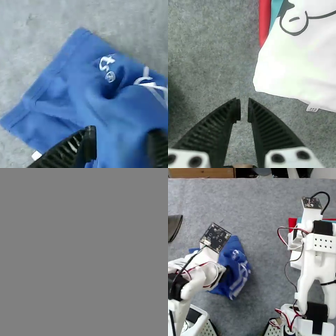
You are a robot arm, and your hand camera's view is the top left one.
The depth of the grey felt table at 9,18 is thirteen inches.
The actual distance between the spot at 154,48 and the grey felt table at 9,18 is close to eight inches.
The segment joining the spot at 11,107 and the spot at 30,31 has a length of four inches.
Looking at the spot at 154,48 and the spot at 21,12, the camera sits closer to the spot at 154,48.
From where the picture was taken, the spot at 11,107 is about twelve inches away.
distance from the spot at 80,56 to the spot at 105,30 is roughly two inches
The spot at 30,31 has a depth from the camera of thirteen inches.
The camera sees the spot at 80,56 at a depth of eleven inches.
